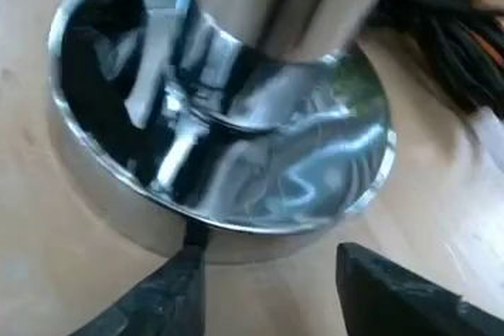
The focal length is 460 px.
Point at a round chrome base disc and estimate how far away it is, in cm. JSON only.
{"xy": [271, 186], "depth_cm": 11.0}
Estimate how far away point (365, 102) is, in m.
0.134
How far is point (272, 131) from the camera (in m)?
0.119
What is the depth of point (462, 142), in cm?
17.4
